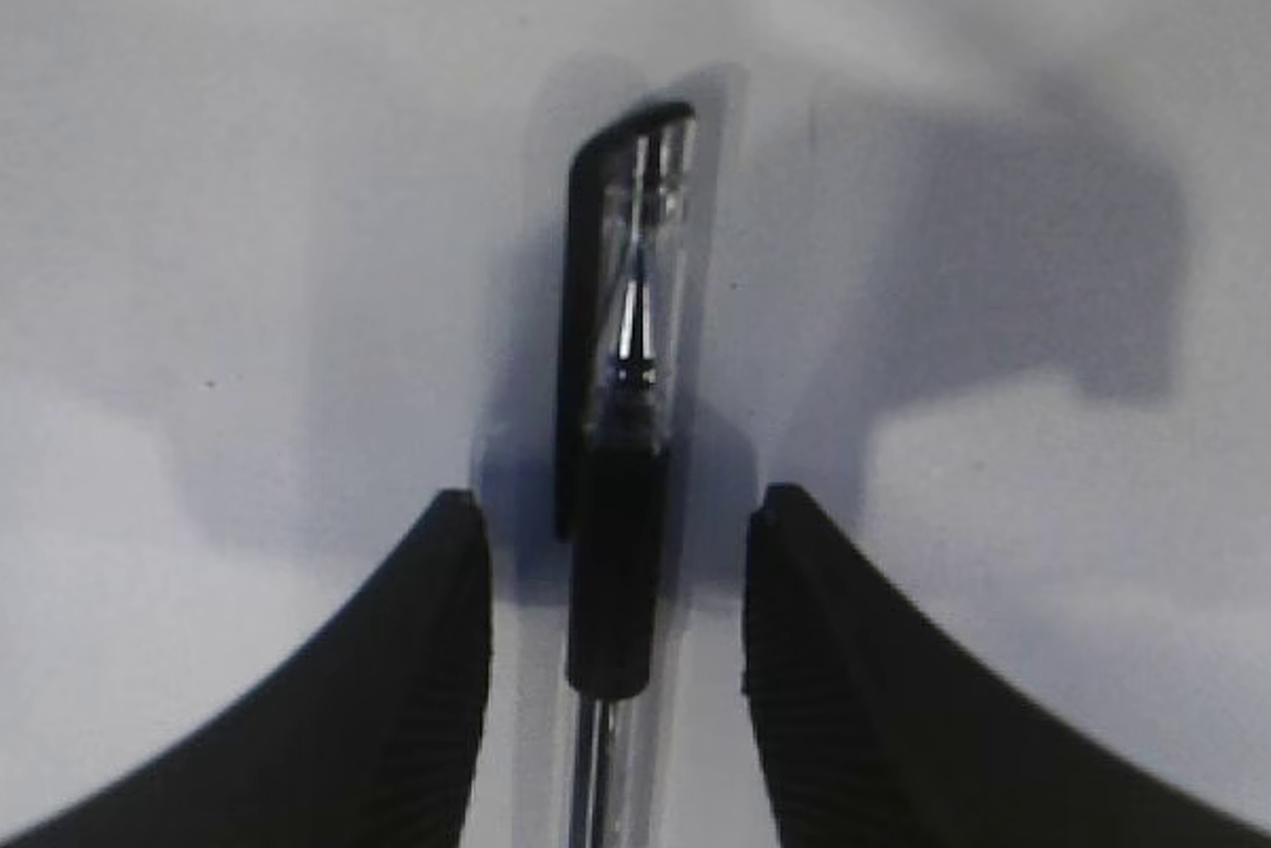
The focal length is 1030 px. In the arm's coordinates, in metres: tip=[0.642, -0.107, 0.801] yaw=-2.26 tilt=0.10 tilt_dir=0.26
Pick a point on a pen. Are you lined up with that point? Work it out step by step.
Pen: pixel (627, 447)
Spot straight below the gripper: (609, 517)
Gap right in the image ≈ 0.002 m
Gap up in the image ≈ 0.011 m
Image right, in the arm's axes = (cos(yaw), sin(yaw)) = (cos(-2.26), sin(-2.26)) = (-0.636, -0.772)
Image up, in the arm's axes = (-sin(yaw), cos(yaw)) = (0.772, -0.636)
Move = gap right × image right + gap up × image up = 0.002 × (-0.636, -0.772) + 0.011 × (0.772, -0.636) = (0.007, -0.009) m
Target = tip + move = (0.642, -0.107) + (0.007, -0.009) = (0.649, -0.116) m
Distance to move = √(0.007² + (-0.009)²) = 0.011 m
Lined up (within 0.02 m)? 0.011 < 0.02, so yes
